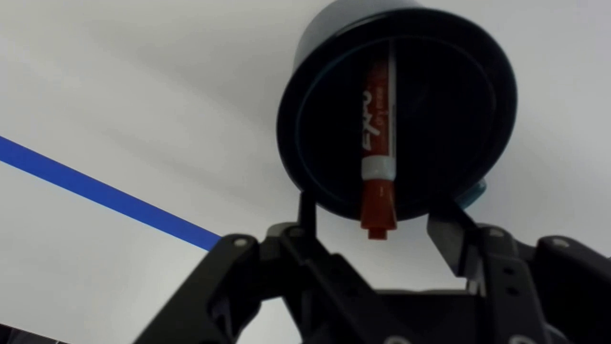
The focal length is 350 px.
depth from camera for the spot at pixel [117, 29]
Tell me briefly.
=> 8.4 in.
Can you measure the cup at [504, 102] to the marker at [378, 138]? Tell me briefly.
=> Approximately 2.1 in.
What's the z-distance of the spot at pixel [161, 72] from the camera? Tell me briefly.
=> Around 8.9 in.
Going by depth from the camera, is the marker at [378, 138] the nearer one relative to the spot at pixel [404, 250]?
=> yep
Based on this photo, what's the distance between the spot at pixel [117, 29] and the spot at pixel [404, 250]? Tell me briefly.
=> The distance is about 10.9 in.
